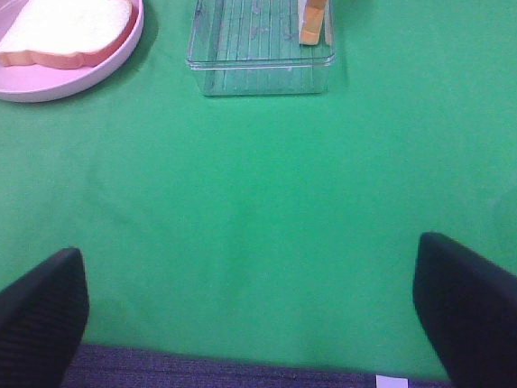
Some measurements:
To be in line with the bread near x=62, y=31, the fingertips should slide 17.4 cm to the left.
